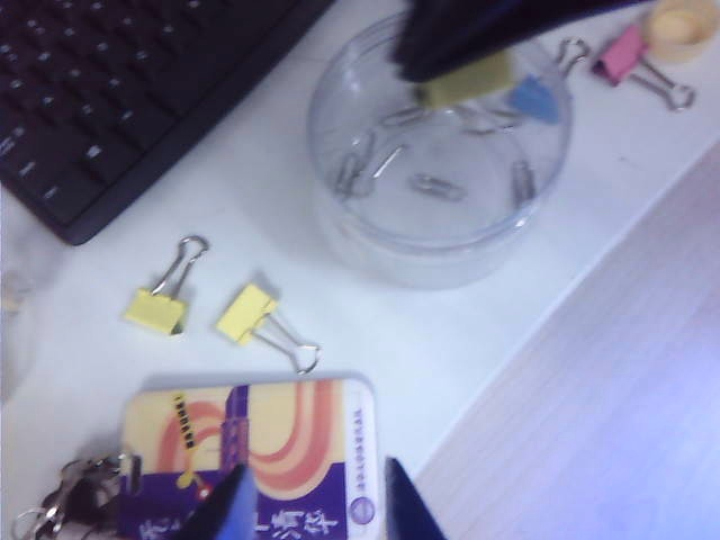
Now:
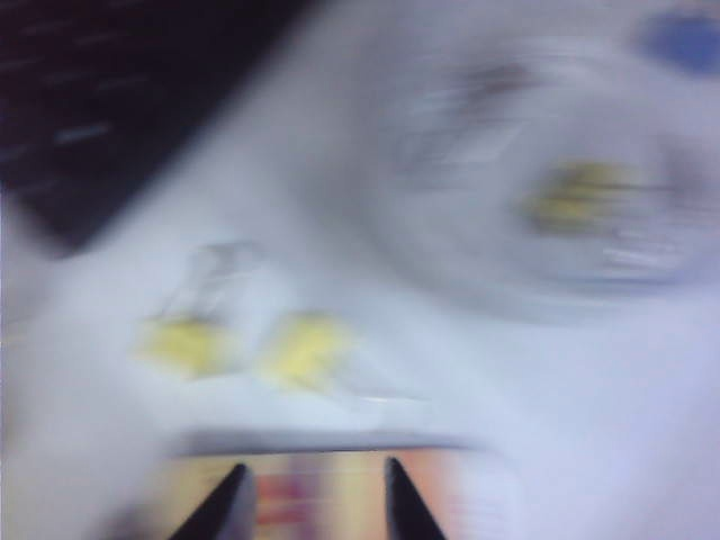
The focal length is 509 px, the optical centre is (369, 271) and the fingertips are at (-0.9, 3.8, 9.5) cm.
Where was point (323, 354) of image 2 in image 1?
[258, 315]
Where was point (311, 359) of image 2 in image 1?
[249, 318]
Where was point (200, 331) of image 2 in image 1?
[173, 301]
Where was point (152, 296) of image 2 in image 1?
[143, 273]
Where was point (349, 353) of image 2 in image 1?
[277, 313]
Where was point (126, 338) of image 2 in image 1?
[118, 306]
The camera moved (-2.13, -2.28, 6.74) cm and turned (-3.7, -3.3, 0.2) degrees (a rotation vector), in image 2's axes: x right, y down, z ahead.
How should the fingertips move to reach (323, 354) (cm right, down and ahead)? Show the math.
In image 1: (258, 315)
Lens distortion: small
Without the rotation = (258, 315) rotated by (3.7, 3.3, -0.2) degrees = (289, 282)
Disparity in y = 282 - 354 = -72 px
Pixels from centre = 282 - 271 = 11 px
Depth = (focal length × move down - pixels from centre × move ahead) / disparity = (509 × (-2.28) - 11 × 6.74) / (-72) = (-1160.52 - 74.14) / (-72) = -1234.66 / (-72) = 17.1 cm
Right of the camera = (x - centre x) × depth / focal length = (323 - 369) × 17.1 / 509 = -1.5 cm
Down from the camera = (y - centre y) × depth / focal length = (354 - 271) × 17.1 / 509 = 2.8 cm
From the fingertips = (right, down, depth) - fingertips = (-1.5, 2.8, 17.1) - (-0.9, 3.8, 9.5) = (-0.6, -1.0, 7.6) cm
Is that point where the fingertips would close? no
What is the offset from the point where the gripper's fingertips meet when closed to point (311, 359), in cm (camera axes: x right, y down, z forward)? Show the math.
In image 1: (249, 318)
Lens distortion: small
Without the rotation = (249, 318) rotated by (3.7, 3.3, -0.2) degrees = (280, 285)
Disparity in y = 285 - 359 = -74 px
Pixels from centre = 285 - 271 = 14 px
Depth = (focal length × move down - pixels from centre × move ahead) / disparity = (509 × (-2.28) - 14 × 6.74) / (-74) = (-1160.52 - 94.36) / (-74) = -1254.88 / (-74) = 17.0 cm
Right of the camera = (x - centre x) × depth / focal length = (311 - 369) × 17.0 / 509 = -1.9 cm
Down from the camera = (y - centre y) × depth / focal length = (359 - 271) × 17.0 / 509 = 2.9 cm
From the fingertips = (right, down, depth) - fingertips = (-1.9, 2.9, 17.0) - (-0.9, 3.8, 9.5) = (-1.0, -0.9, 7.5) cm
Is that point where the fingertips would close? no
